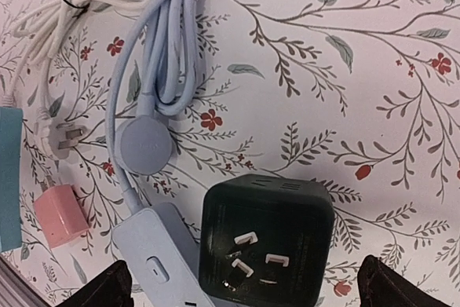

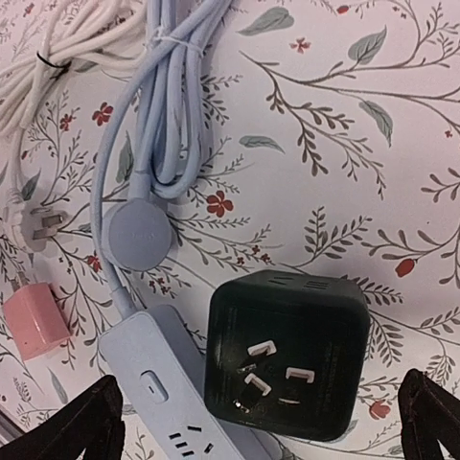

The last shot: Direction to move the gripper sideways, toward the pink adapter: left.
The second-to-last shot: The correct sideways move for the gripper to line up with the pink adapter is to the left.
